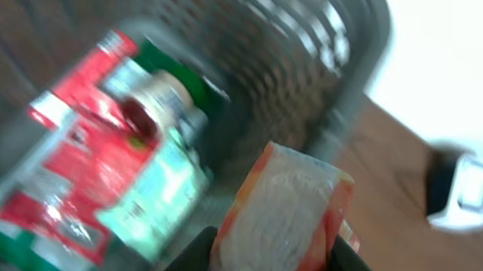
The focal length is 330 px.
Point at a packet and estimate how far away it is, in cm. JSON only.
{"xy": [274, 242], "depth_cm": 7.3}
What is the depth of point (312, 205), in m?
0.077
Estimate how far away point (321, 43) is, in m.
0.342
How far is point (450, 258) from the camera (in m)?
0.589
